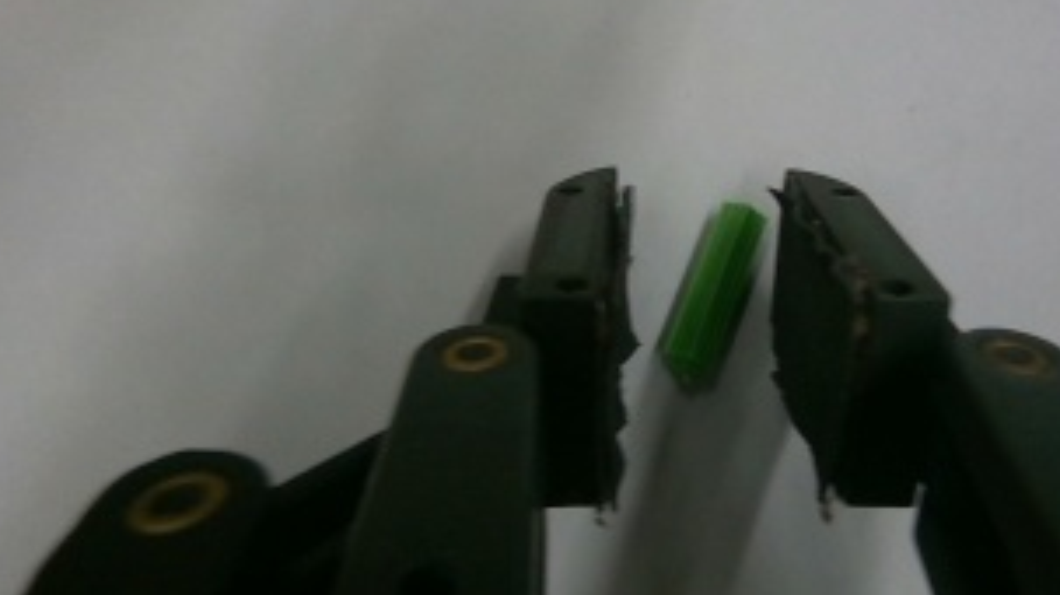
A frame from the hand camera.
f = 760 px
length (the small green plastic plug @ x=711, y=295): 1.1 inches
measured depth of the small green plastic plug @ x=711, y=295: 4.2 inches
